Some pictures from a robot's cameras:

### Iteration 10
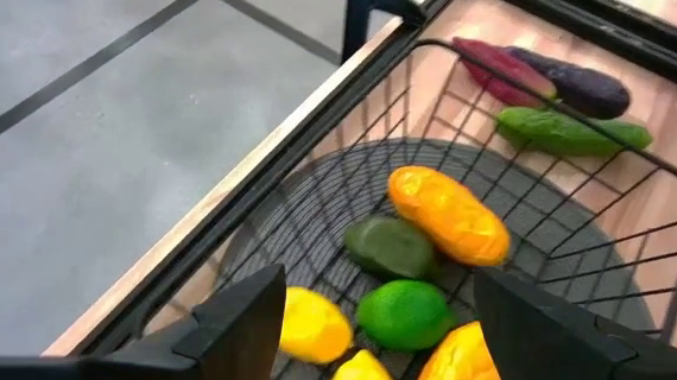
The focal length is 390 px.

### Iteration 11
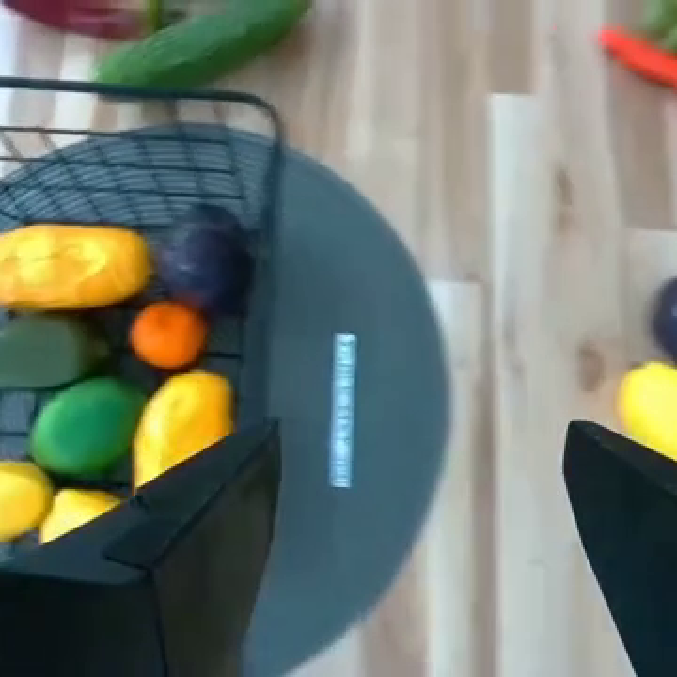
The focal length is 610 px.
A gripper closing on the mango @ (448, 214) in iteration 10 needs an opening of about 49 mm.
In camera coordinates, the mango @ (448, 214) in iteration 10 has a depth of 300 mm.
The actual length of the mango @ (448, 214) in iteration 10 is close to 113 mm.
